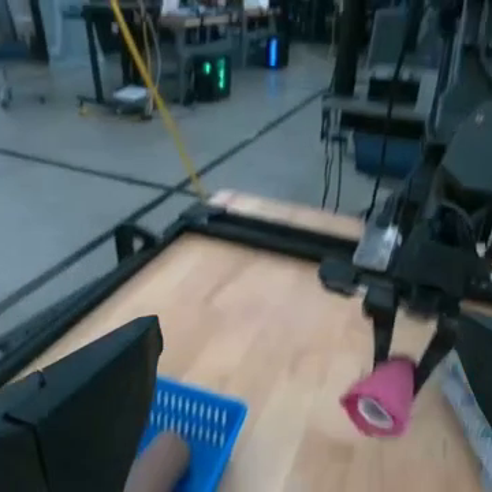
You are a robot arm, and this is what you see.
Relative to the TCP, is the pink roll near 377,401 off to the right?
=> Yep.
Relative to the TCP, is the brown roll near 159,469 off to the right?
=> Nope.
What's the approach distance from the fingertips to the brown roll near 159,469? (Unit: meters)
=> 0.161
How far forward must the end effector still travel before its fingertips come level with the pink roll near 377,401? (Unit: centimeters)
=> 15.5
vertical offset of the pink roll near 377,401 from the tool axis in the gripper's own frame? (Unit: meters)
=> down: 0.146
